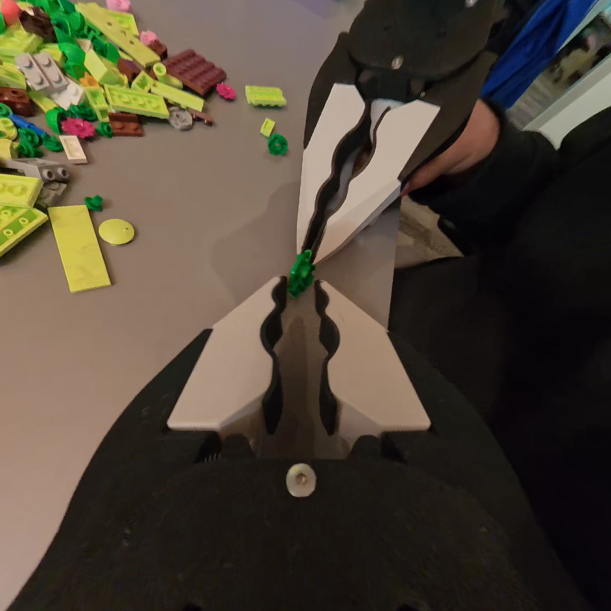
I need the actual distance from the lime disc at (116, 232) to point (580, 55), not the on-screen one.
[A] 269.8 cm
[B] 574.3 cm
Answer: [B]
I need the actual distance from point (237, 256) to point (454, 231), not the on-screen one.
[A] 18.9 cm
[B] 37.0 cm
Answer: [B]
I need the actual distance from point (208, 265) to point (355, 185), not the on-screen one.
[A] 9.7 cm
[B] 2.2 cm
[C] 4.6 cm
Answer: [A]
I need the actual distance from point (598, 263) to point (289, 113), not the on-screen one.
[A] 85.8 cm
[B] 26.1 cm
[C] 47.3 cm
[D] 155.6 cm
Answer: [B]
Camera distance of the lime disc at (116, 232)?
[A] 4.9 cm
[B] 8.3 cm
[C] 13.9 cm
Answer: [C]
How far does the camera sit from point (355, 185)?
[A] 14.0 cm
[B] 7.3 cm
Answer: [A]
